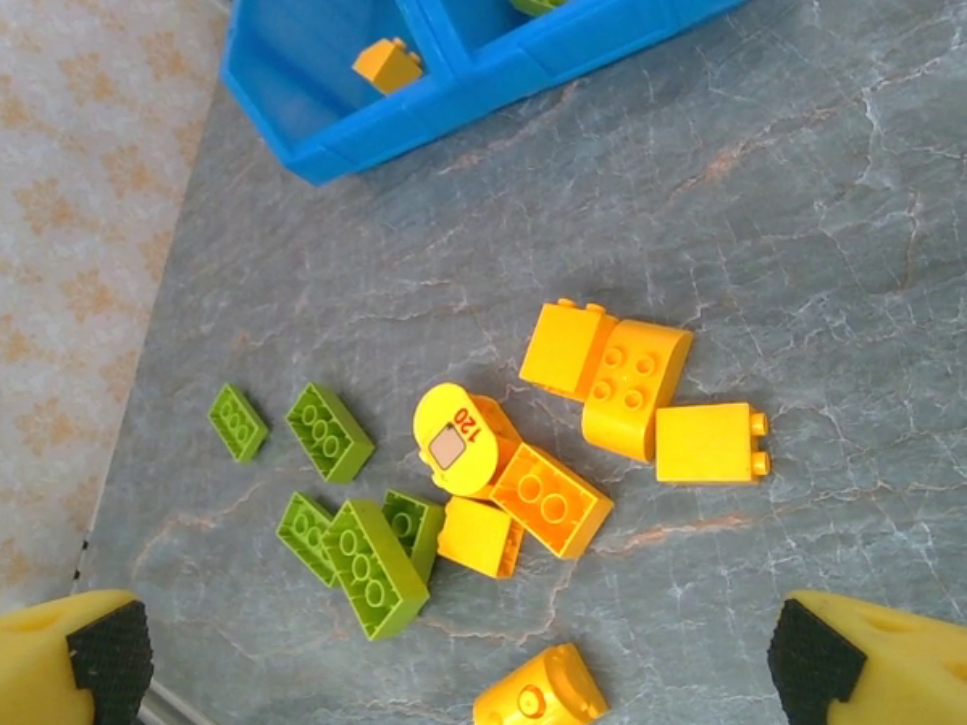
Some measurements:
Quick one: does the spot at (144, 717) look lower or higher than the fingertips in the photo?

The spot at (144, 717) is lower in the photo.

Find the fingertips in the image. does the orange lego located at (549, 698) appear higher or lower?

In the image, the orange lego located at (549, 698) appears lower than the fingertips.

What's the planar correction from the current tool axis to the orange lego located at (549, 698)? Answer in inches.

Slide 1.5 inches to the right and 6.2 inches down.

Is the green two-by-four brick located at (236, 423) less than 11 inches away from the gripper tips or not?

No

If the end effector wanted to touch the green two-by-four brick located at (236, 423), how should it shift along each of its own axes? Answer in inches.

Measured from the fingertips in the gripper's own frame, the green two-by-four brick located at (236, 423) lies 6.6 inches to the left, 6.4 inches down and 13.6 inches forward.

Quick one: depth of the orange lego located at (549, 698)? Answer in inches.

10.1 inches.

